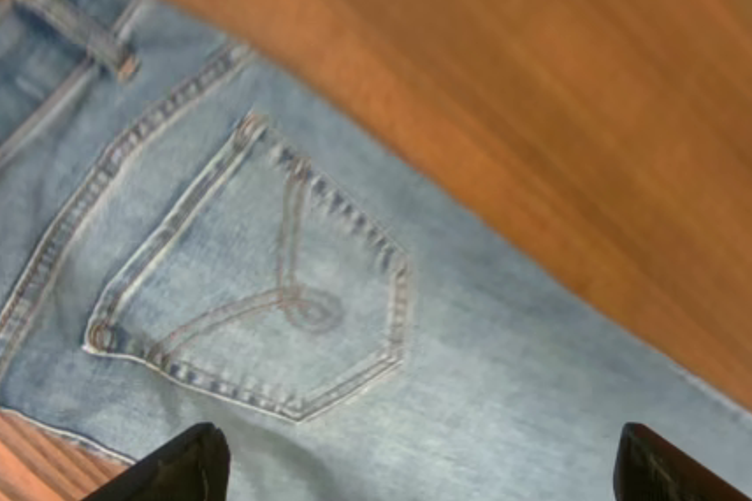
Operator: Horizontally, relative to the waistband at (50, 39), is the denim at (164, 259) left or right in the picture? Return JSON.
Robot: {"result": "right"}
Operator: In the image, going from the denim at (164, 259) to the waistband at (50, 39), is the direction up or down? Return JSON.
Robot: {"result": "up"}
